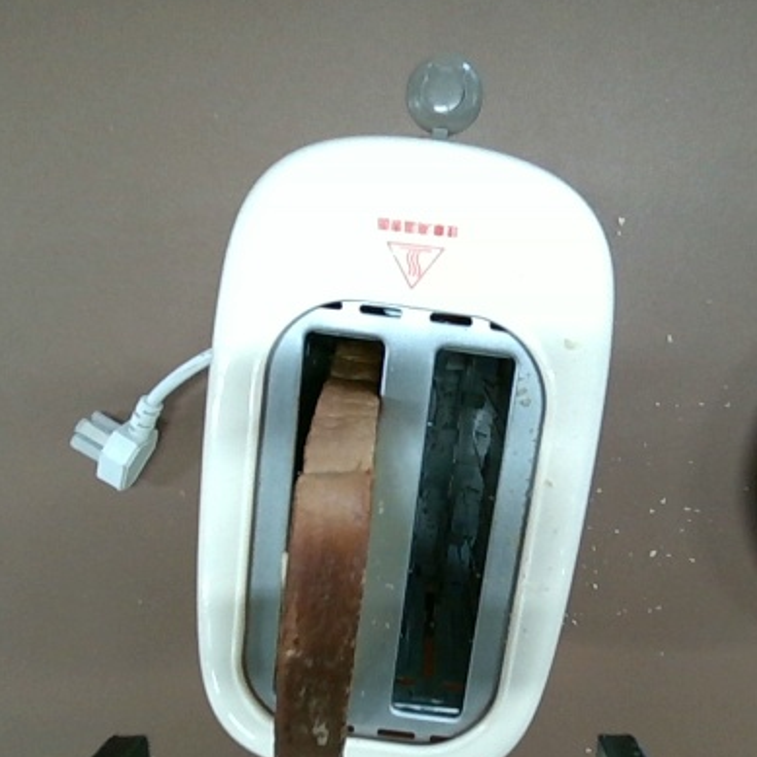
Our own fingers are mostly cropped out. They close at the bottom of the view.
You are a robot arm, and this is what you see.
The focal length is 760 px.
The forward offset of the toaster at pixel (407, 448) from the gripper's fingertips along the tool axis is 85mm.
